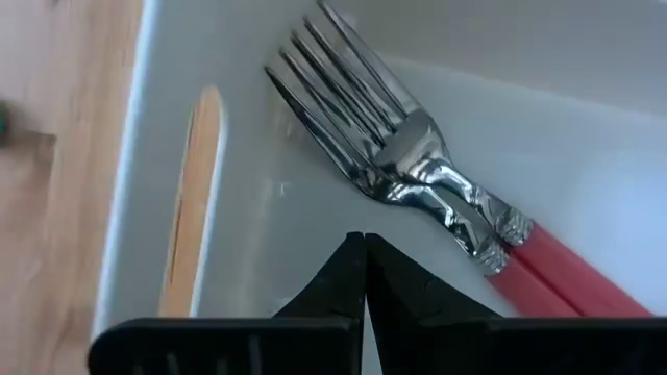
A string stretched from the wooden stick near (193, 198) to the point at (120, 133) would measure 3.3 centimetres.
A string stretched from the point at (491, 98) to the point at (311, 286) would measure 10.4 centimetres.
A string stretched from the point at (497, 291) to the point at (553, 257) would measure 2.4 centimetres.
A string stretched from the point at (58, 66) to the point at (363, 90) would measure 10.3 centimetres.
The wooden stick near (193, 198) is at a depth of 11.9 centimetres.
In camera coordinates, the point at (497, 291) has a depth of 13.3 centimetres.
